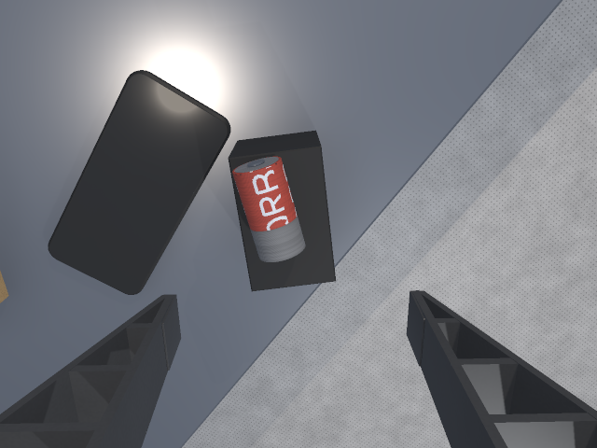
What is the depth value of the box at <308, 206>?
about 0.272 meters

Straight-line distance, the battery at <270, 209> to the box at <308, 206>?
about 0.034 meters

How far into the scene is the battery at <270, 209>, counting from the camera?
about 0.245 meters

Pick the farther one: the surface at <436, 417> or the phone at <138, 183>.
the surface at <436, 417>

